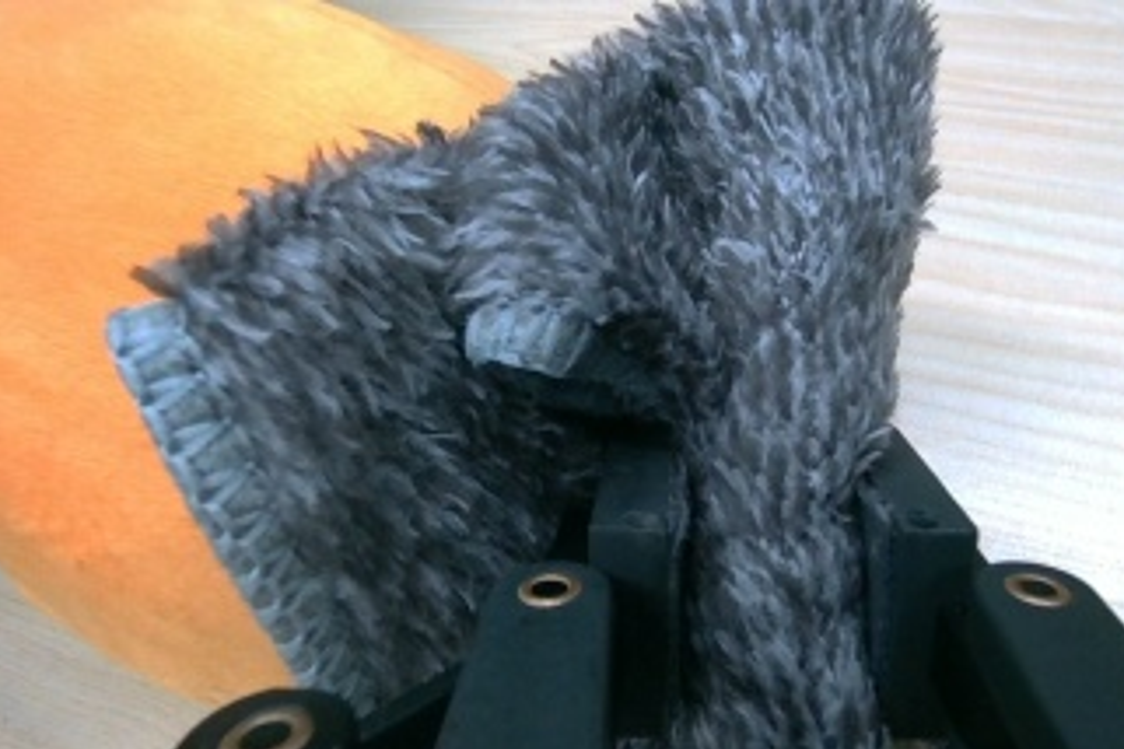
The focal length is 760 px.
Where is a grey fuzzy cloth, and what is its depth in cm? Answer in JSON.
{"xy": [628, 253], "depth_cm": 9.0}
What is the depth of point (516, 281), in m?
0.085
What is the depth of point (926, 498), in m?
0.080
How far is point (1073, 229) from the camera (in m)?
0.216
